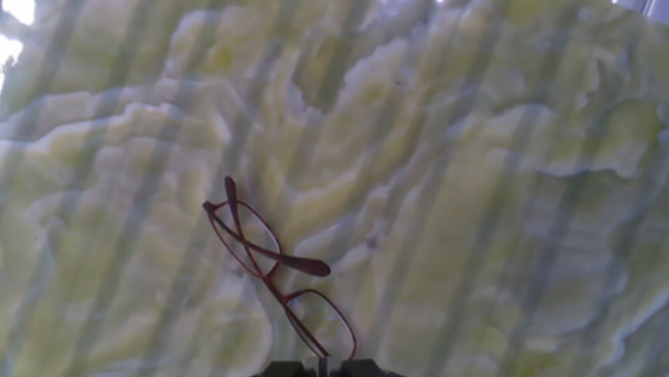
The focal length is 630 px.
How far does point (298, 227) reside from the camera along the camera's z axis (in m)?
0.382

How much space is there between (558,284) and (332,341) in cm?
14.0

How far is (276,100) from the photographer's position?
1.256 ft

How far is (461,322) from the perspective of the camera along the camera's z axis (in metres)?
0.382

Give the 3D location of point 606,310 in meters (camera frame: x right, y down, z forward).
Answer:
(0.163, 0.073, 0.382)

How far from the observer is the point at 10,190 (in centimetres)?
38.1

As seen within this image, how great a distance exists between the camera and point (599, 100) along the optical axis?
385 mm

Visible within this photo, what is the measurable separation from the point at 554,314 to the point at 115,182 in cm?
27.5

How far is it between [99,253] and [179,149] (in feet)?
0.257

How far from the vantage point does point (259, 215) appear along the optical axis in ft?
1.251

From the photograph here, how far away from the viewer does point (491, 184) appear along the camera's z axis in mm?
384

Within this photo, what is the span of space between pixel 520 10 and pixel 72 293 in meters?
0.318

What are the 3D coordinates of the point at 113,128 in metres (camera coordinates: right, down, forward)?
(-0.133, -0.036, 0.382)

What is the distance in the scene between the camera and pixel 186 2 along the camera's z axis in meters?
0.384

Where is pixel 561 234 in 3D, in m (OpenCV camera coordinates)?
(0.137, 0.028, 0.383)

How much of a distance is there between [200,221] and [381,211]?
4.30 inches

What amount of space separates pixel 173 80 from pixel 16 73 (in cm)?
9.4

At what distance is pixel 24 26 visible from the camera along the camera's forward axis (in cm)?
38.3
